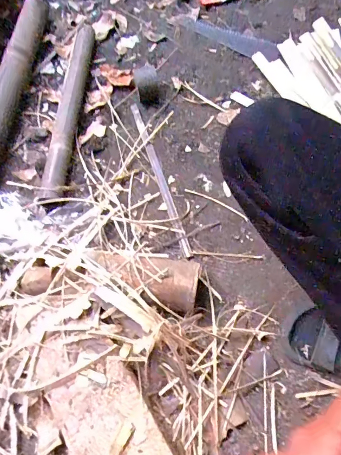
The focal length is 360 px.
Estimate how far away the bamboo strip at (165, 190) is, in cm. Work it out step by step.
Opposite edges: (134, 104), (189, 257)
True size: about 33.3 cm
Apparent size = sqrt((189 - 134)^2 + (257 - 104)^2) = 163 px
Depth = focal length * true size / apparent size = 360 * 33.3 / 163 = 73.5 cm
